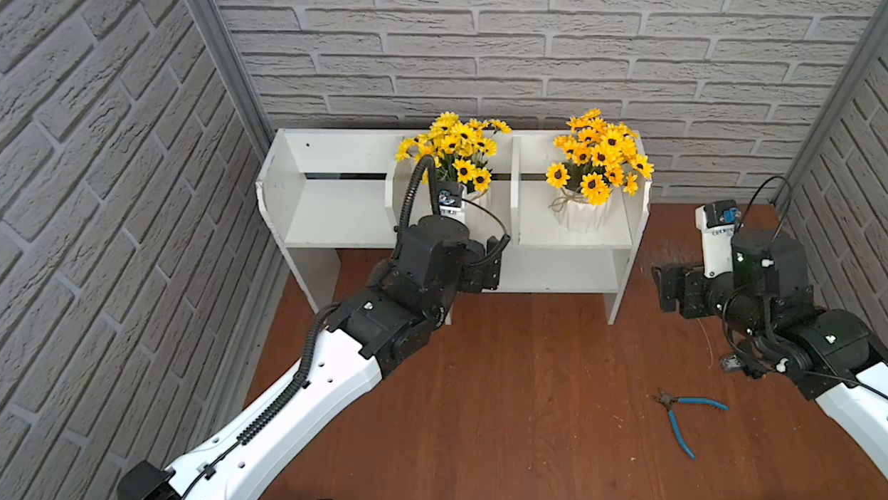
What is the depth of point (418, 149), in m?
0.761
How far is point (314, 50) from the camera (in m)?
1.001
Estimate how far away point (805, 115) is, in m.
1.096
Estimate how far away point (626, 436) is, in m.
0.887
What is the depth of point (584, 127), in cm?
76.1
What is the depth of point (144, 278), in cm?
77.7
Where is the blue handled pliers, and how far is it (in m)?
(669, 402), 0.917 m
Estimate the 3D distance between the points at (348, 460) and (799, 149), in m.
1.117
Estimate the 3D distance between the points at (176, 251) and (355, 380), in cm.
56.7
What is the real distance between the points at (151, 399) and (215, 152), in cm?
44.8
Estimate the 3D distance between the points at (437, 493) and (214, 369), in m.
0.498
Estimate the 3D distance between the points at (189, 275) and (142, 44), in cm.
37.2
